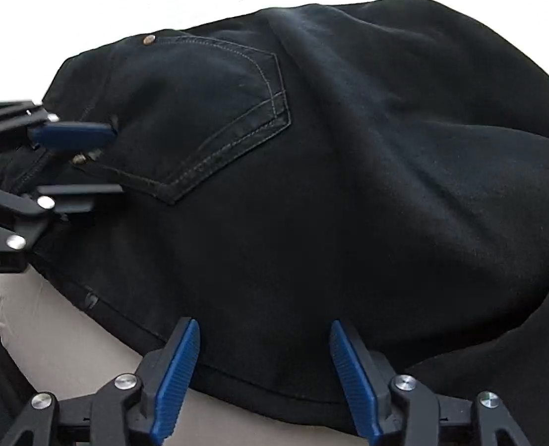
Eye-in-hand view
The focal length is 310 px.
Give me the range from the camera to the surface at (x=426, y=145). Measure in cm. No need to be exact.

~13 cm.

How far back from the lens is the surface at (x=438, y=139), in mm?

~128 mm.

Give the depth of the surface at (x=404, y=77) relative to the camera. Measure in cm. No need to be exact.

~14 cm.

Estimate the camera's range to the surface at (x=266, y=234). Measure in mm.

~130 mm.

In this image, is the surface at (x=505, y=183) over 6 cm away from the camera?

Yes.

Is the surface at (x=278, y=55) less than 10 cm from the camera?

No.

